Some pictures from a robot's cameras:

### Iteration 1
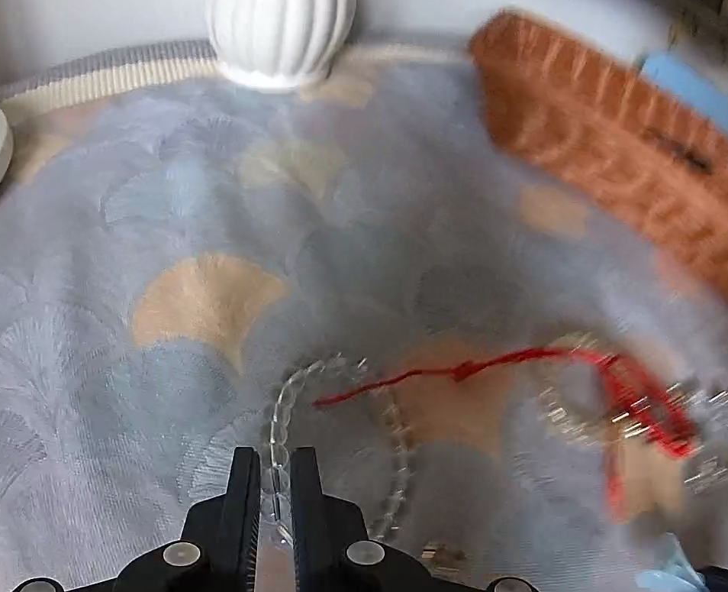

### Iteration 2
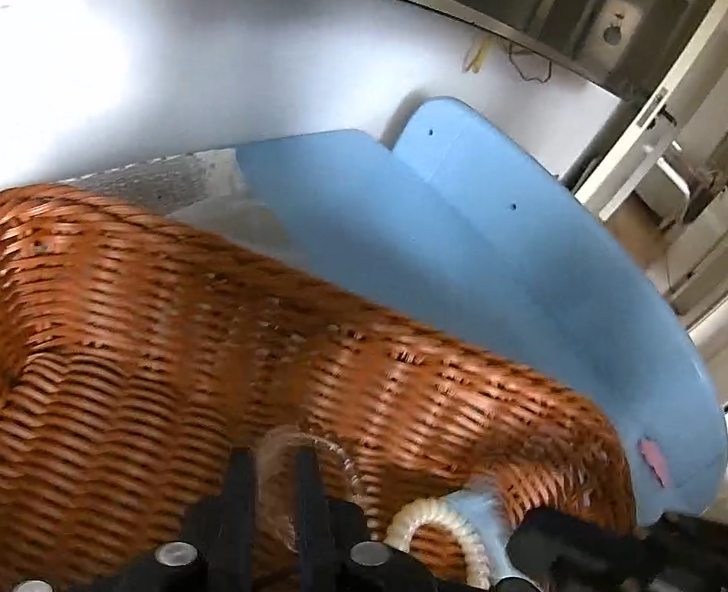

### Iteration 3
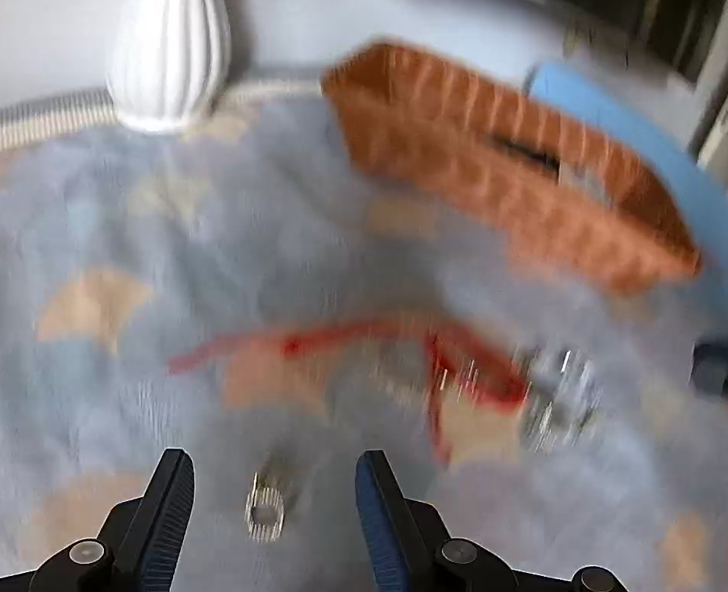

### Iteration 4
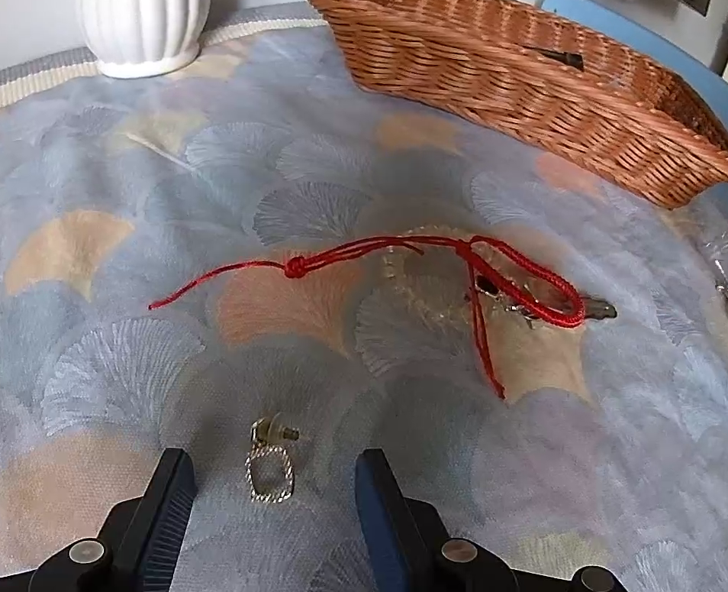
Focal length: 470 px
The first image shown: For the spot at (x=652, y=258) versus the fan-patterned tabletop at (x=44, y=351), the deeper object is the spot at (x=652, y=258).
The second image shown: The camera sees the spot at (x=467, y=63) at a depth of 46cm.
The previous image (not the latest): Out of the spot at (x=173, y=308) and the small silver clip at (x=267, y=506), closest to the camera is the small silver clip at (x=267, y=506).
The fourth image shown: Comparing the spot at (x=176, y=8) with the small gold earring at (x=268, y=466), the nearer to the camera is the small gold earring at (x=268, y=466).
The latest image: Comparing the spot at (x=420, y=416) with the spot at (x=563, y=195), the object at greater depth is the spot at (x=563, y=195).
